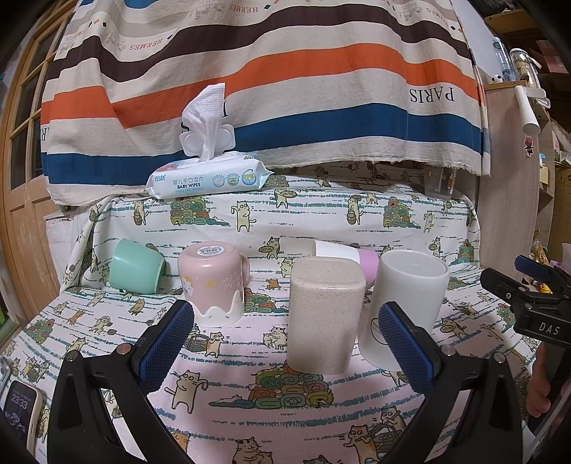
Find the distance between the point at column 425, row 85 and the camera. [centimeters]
33.4 centimeters
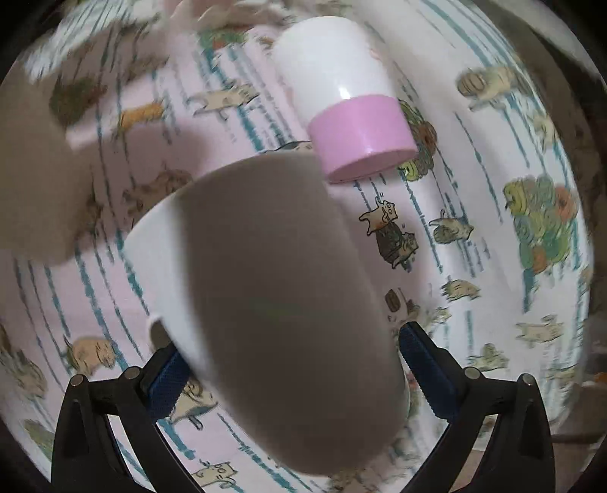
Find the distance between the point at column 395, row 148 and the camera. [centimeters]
10.7 centimeters
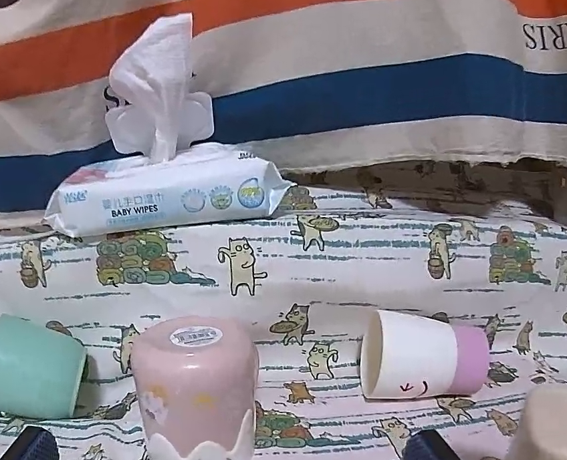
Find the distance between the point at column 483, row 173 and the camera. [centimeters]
58.5 centimeters
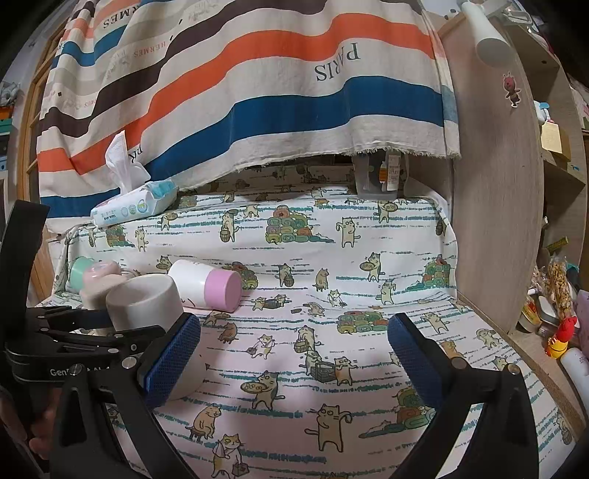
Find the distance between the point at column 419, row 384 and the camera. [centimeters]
6.9 centimeters
